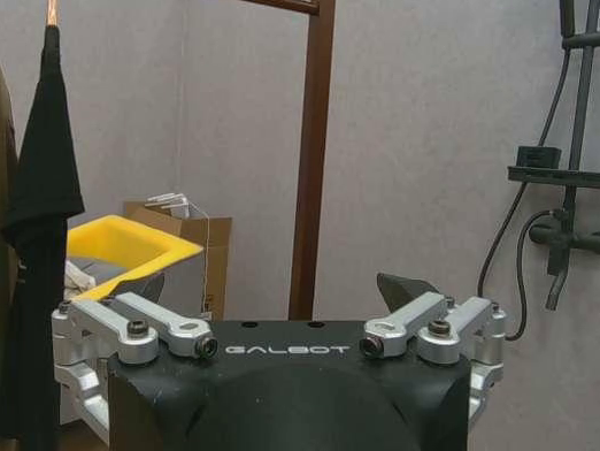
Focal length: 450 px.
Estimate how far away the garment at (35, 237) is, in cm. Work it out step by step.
Physical size ≈ 7.0 cm
Opposite edges: (3, 234), (66, 241)
Size in pixels = √((66 − 3)² + (241 − 234)²) = 63 px
Depth = focal length × physical size / size in pixels = 450 × 7.0 / 63 = 50.0 cm
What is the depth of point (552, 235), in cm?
118.7
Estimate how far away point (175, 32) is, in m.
2.594
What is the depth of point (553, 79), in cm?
126.5
